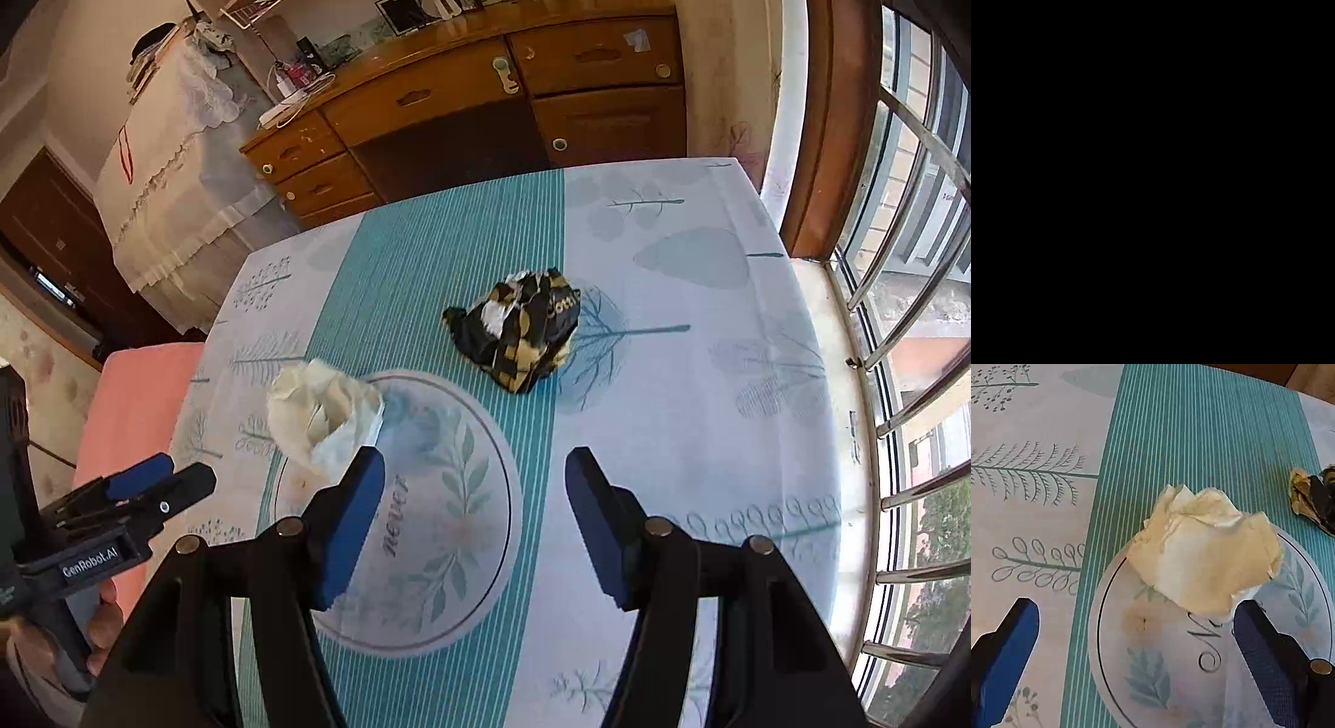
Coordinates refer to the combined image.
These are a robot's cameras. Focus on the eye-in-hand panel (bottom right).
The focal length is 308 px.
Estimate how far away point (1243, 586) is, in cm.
17.3
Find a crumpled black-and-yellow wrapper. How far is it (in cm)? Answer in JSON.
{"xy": [1328, 503], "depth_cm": 21.6}
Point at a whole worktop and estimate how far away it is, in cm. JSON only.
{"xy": [1001, 534], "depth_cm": 22.2}
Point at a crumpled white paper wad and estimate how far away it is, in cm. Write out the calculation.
Location: (1204, 551)
Edges: (1150, 516), (1261, 584)
Apparent span = √((1261 − 1150)² + (584 − 516)²) = 130 px
Physical span ≈ 8.0 cm
Depth = focal length × physical span ÷ apparent span = 308 × 8.0 ÷ 130 = 19.0 cm
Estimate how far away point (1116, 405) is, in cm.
29.2
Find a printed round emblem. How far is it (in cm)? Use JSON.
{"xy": [1171, 679], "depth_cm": 19.0}
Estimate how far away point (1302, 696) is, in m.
0.06
